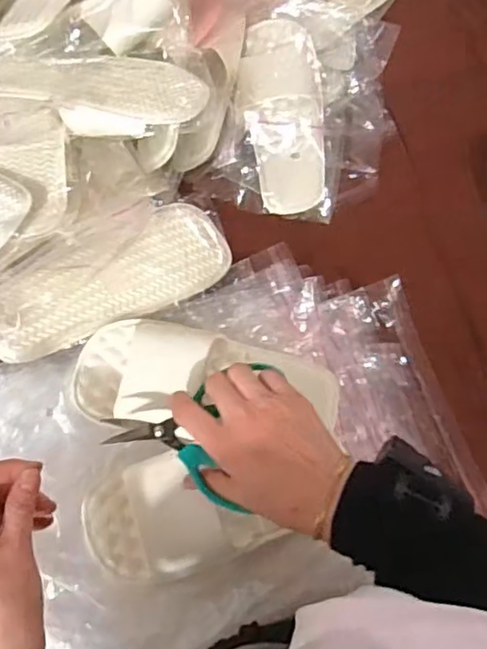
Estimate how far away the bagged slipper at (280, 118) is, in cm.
69.0
